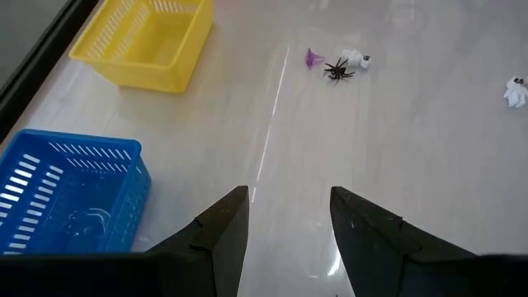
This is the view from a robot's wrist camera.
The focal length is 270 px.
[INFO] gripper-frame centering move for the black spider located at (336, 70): 70 millimeters right and 38 millimeters up
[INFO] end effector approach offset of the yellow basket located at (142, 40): 274 millimeters
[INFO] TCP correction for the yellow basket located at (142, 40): 172 millimeters left and 73 millimeters up
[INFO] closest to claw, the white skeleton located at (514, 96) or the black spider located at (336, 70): The black spider
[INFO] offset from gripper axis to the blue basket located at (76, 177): 202 millimeters left and 60 millimeters down
